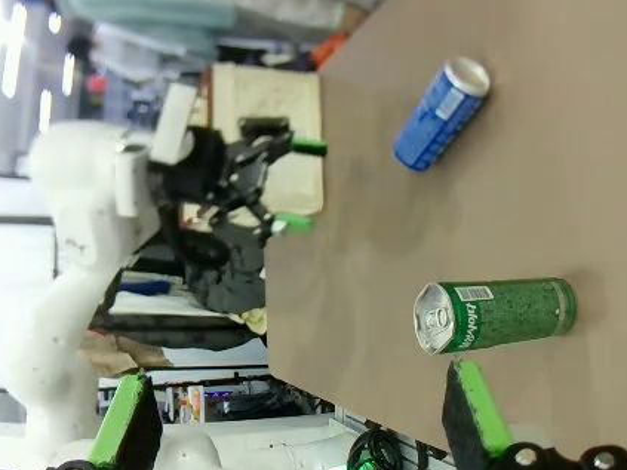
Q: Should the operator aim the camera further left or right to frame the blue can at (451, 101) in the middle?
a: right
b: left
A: a: right
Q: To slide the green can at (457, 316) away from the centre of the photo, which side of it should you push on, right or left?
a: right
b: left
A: b: left
